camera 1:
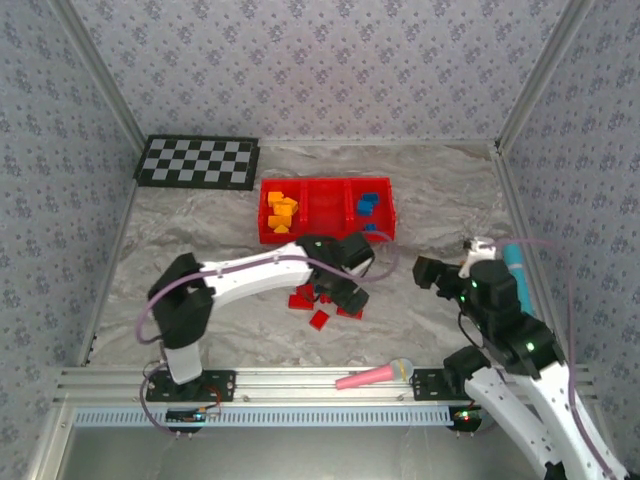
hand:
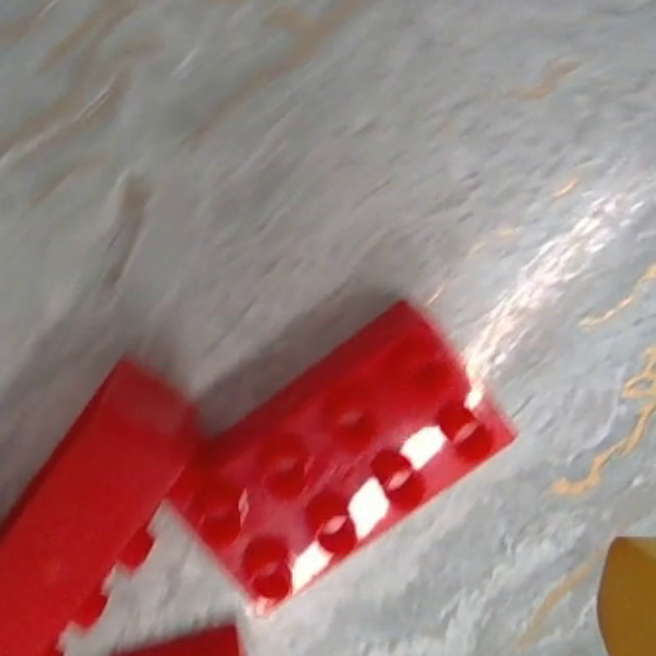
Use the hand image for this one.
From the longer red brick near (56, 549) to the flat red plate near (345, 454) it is 57 millimetres.
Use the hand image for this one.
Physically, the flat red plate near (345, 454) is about 61 millimetres in length.
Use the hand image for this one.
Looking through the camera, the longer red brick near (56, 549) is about 137 millimetres away.
